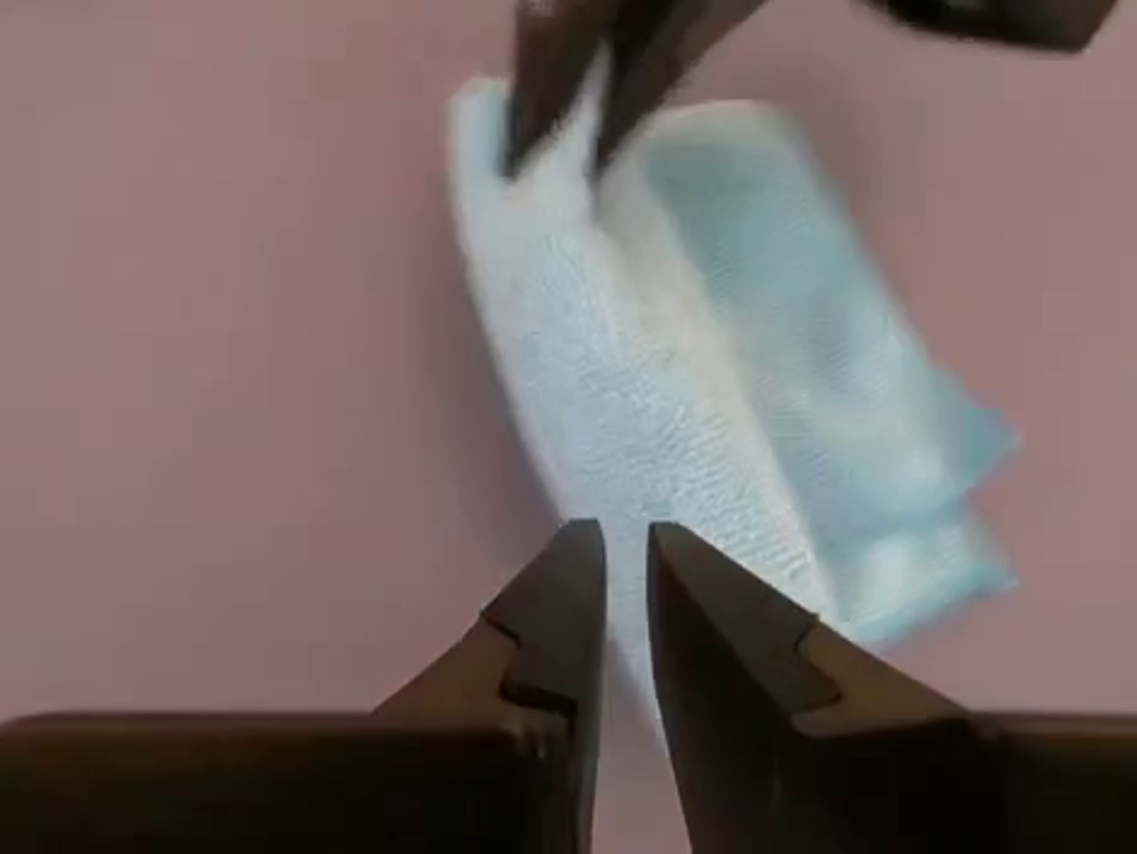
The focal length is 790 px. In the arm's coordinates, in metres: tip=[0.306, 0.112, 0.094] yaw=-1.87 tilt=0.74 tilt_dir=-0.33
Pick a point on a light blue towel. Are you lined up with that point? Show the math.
Light blue towel: pixel (702, 250)
Where the gripper would land if lowered vertically: (572, 639)
Offset right in the image ≈ 0.038 m
Offset up in the image ≈ 0.109 m
Image right, in the arm's axes = (cos(yaw), sin(yaw)) = (cos(-1.87), sin(-1.87)) = (-0.295, -0.956)
Image up, in the arm's axes = (-sin(yaw), cos(yaw)) = (0.956, -0.295)
Move = offset right × image right + offset up × image up = 0.038 × (-0.295, -0.956) + 0.109 × (0.956, -0.295) = (0.093, -0.068) m
Goal = tip + move = (0.306, 0.112) + (0.093, -0.068) = (0.399, 0.044) m
Distance to move = √(0.093² + (-0.068)²) = 0.115 m
Lined up (within 0.02 m)? 0.115 ≥ 0.02, so no
